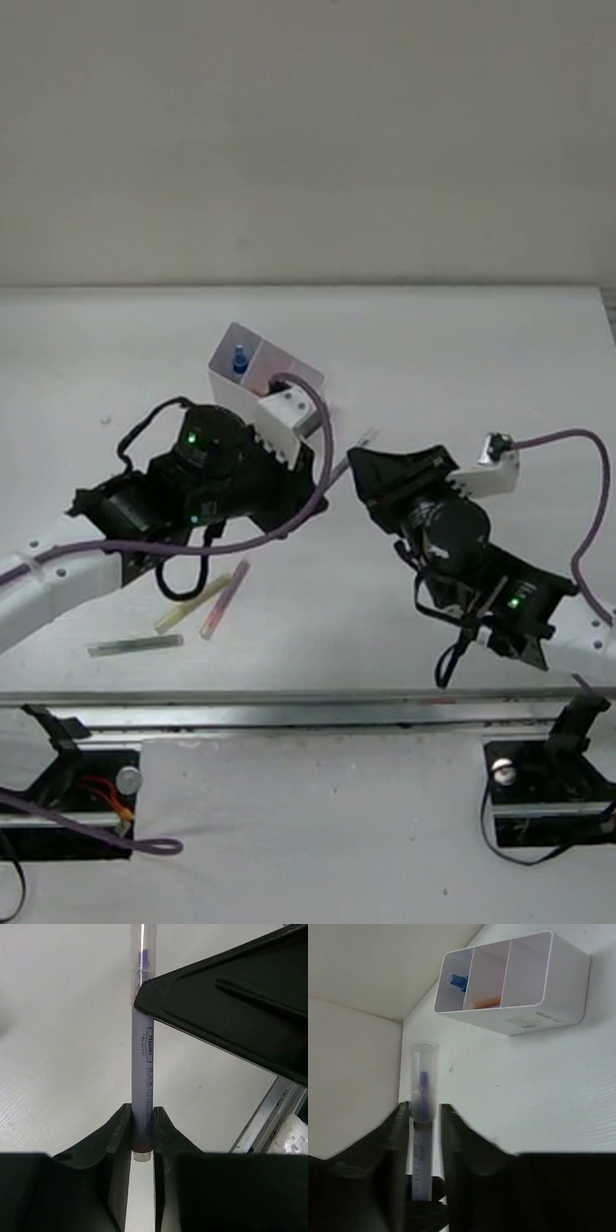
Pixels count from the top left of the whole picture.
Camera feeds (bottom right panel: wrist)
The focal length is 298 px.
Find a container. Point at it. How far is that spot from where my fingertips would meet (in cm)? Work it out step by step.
Where the fingertips would meet: at (424, 1110), depth: about 14.9 cm
Container: at (547, 995), depth: about 33.2 cm
Ahead = object depth - fingertip depth = 33.2 - 14.9 = 18.3 cm
Right of the fingertips: about 13.9 cm
Down from the fingertips: about -10.4 cm
Straight-line distance = sqrt(ahead^2 + right^2 + down^2) = sqrt(18.3^2 + 13.9^2 + (-10.4)^2) = 25.2 cm
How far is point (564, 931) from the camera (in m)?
0.420
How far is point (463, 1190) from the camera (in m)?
0.045
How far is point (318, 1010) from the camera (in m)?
0.850
